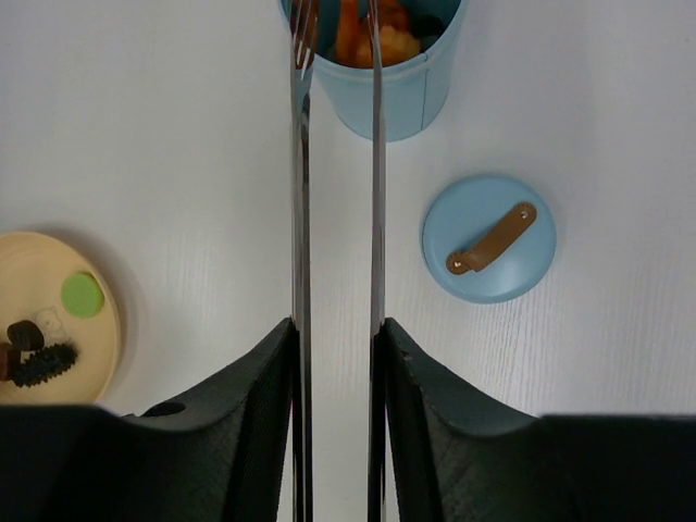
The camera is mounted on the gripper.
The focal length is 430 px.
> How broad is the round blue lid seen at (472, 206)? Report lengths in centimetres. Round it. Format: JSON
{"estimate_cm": 11}
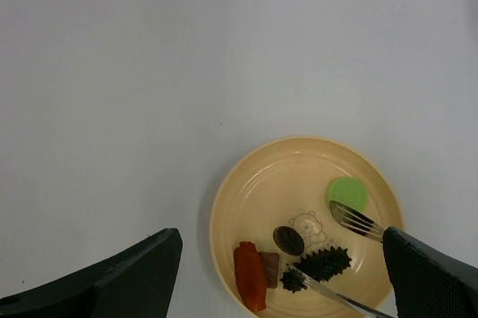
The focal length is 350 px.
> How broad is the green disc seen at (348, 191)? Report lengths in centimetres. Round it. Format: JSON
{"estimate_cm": 4}
